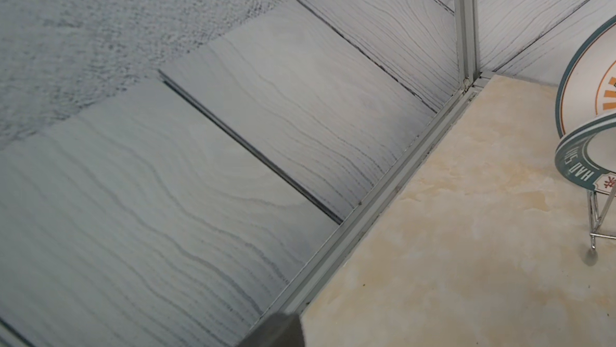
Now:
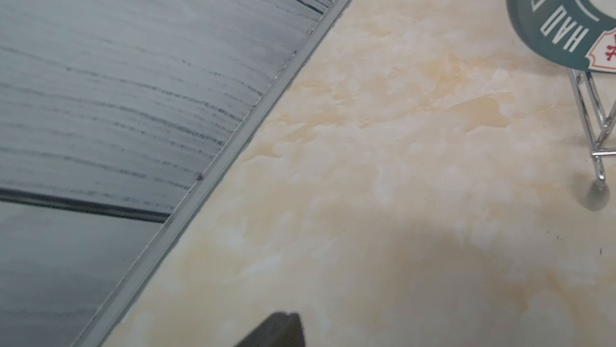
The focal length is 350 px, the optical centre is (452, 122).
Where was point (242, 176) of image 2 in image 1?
[399, 207]
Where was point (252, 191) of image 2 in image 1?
[404, 216]
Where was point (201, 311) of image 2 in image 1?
[381, 269]
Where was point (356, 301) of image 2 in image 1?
[459, 282]
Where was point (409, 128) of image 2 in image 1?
[491, 200]
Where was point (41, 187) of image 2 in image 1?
[314, 190]
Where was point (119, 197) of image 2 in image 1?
[332, 203]
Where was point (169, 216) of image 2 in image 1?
[343, 221]
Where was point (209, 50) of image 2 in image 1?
[384, 132]
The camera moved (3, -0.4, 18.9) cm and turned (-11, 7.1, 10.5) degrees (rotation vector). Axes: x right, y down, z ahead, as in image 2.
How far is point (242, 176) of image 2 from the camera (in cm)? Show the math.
Match in image 1: (399, 207)
Lens distortion: small
With the camera's turn undone = (399, 207) rotated by (11, -7.1, -10.5) degrees = (366, 152)
Shift in x = 366 − 242 = 124 px
Pixels from centre = 366 − 452 = -86 px
Depth = (focal length × move right − pixels from centre × move ahead) / shift = (350 × 3 − (-86) × 18.9) / 124 = (1050 − (-1625.4)) / 124 = 2675.4 / 124 = 21.6 cm
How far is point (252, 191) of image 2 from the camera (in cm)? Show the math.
Match in image 1: (404, 216)
Lens distortion: small, but non-square pixels can throw off triangulation
Estimated depth ≈ 21.2 cm
